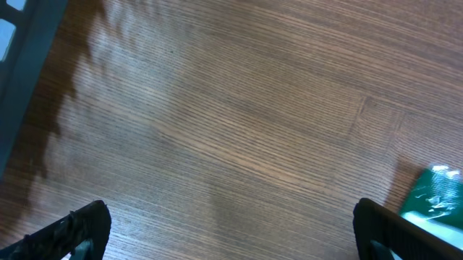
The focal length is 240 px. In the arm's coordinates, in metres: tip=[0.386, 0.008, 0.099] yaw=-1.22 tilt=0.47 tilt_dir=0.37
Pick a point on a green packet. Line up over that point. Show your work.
Green packet: pixel (431, 209)
Spot straight below the gripper: (231, 170)
Gap right in the picture: about 0.179 m
Gap up in the picture: about -0.032 m
Picture right, in the arm's axes = (cos(yaw), sin(yaw)) = (cos(-1.22), sin(-1.22)) = (0.344, -0.939)
Picture up, in the arm's axes = (-sin(yaw), cos(yaw)) = (0.939, 0.344)
Move = gap right * picture right + gap up * picture up = 0.179 * (0.344, -0.939) + (-0.032) * (0.939, 0.344) = (0.032, -0.179) m
New position = tip + move = (0.386, 0.008) + (0.032, -0.179) = (0.418, -0.171) m
Length of the move = sqrt(0.032^2 + (-0.179)^2) = 0.182 m
Lined up before moving (within 0.02 m)? 0.182 >= 0.02, so no
